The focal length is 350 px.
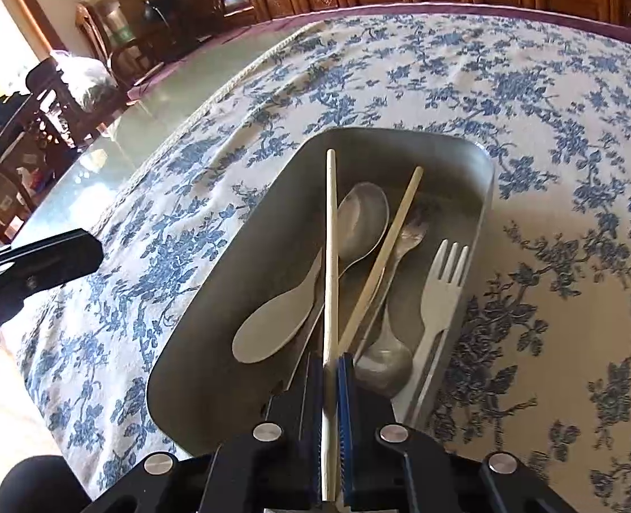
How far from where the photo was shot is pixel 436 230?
0.700 feet

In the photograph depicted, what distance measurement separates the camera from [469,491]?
0.06m

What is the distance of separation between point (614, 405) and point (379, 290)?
0.15 meters

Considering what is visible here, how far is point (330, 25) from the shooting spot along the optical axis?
22.69 inches

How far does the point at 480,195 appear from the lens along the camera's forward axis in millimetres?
198

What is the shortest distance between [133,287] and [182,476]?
0.25 m

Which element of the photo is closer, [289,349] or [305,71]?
[289,349]

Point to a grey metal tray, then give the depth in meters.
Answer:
[241,248], 0.192 meters

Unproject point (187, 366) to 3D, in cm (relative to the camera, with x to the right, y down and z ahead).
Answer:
(-6.7, 5.6, 16.6)

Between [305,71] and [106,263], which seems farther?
[305,71]

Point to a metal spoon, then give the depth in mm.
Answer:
(360, 220), 205 mm

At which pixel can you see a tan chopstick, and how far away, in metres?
(388, 248), 0.191 metres

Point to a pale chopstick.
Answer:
[330,248]

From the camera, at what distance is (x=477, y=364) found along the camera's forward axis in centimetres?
15.9

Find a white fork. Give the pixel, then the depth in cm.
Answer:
(445, 282), 17.8 cm

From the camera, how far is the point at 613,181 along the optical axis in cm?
19.1

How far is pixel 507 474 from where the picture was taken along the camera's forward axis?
0.06 metres

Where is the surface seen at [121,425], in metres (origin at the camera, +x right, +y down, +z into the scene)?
(-0.139, 0.117, 0.198)

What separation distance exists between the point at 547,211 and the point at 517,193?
26 mm

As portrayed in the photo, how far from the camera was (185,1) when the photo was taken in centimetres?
143.8

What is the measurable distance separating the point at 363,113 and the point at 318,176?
0.14 meters

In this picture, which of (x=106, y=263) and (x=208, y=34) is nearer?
(x=106, y=263)
